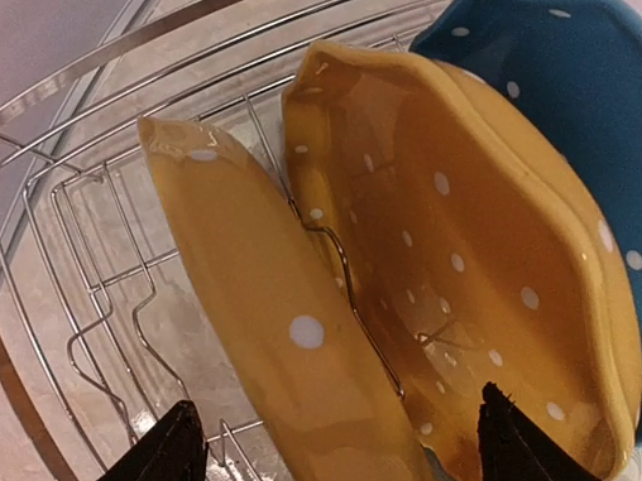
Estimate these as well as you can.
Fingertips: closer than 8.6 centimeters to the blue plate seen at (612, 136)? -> No
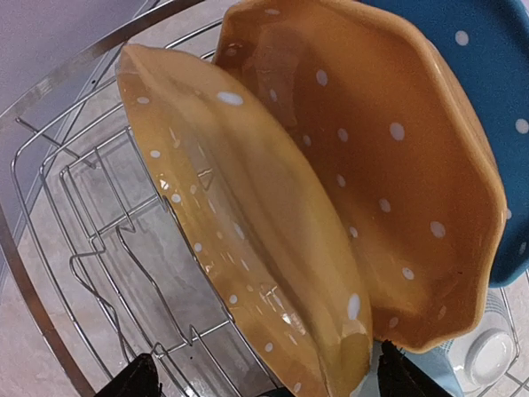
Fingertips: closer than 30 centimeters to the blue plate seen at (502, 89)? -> Yes
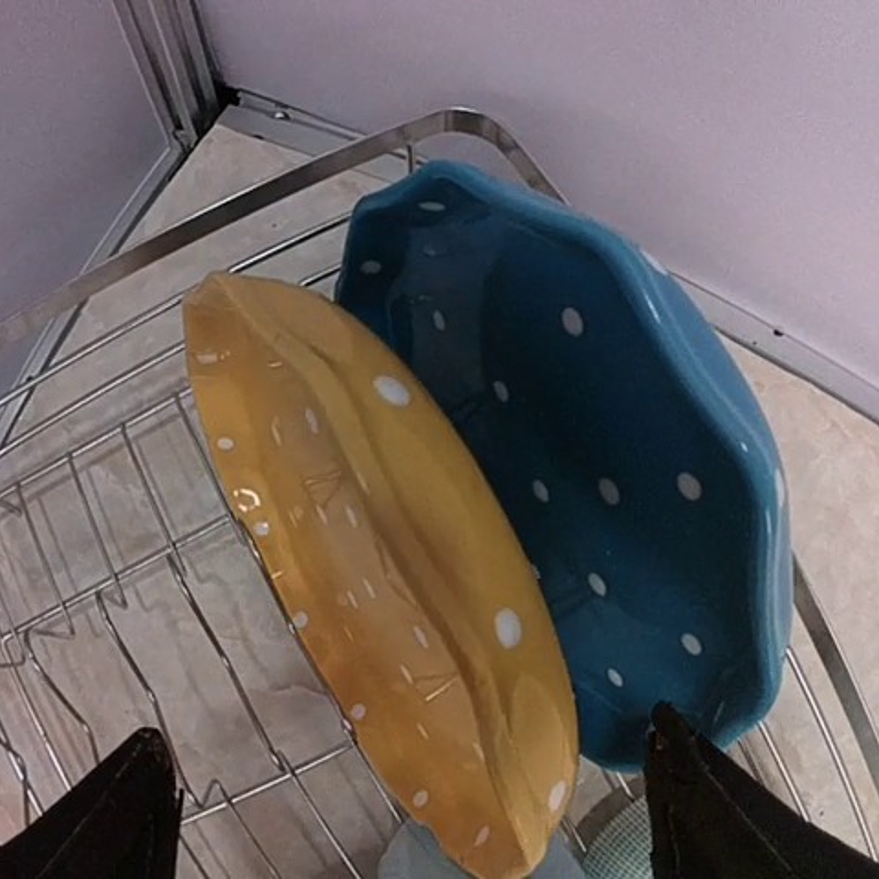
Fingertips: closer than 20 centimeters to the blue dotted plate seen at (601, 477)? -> Yes
